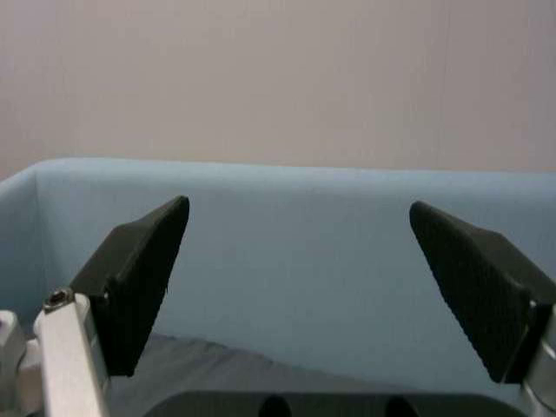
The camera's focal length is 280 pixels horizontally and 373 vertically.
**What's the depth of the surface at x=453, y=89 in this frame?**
approximately 346mm

